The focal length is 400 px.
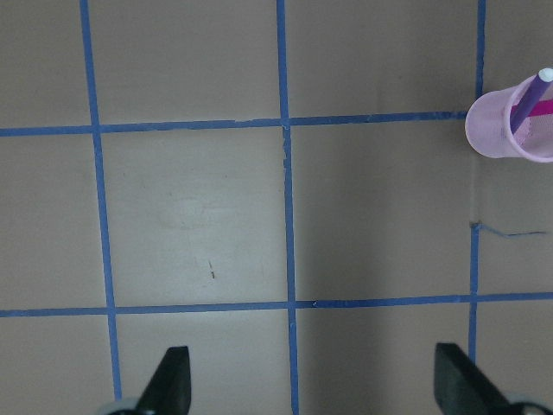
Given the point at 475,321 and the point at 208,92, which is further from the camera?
the point at 475,321

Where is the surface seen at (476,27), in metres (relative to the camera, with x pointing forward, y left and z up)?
(0.489, -0.242, 0.223)

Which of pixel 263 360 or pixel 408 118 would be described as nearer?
pixel 408 118

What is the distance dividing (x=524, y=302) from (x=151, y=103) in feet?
1.81

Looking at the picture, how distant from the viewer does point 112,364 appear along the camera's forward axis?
1.796ft

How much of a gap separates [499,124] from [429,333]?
28.2 cm

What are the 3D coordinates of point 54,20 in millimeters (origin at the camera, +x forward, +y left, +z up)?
(491, 277, 233)

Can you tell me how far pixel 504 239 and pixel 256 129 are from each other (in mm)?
352

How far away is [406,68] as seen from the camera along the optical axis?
49.6 cm

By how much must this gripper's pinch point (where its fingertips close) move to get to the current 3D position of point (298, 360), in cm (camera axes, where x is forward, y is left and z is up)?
(38.4, -1.4, -14.9)

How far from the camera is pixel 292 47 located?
19.44 inches

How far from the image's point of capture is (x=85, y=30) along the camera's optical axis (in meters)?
0.49

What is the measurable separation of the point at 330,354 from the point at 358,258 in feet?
0.45

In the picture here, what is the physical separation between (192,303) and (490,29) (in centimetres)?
51.3

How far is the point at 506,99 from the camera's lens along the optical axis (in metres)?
0.42

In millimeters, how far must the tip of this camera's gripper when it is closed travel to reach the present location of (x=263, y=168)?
370

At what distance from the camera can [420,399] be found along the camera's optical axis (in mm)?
550

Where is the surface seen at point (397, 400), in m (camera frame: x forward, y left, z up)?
(0.551, -0.164, -0.264)

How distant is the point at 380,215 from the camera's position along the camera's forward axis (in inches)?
20.44

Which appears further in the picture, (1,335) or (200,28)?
(1,335)

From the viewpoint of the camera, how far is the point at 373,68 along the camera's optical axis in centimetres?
49.6

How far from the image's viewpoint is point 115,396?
553mm

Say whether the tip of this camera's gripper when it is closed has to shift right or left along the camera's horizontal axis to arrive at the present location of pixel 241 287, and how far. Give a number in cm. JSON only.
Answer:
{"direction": "left", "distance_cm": 6.2}

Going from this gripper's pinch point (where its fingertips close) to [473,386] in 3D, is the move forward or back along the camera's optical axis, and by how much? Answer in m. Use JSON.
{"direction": "back", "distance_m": 0.044}

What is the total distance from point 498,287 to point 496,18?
0.34m
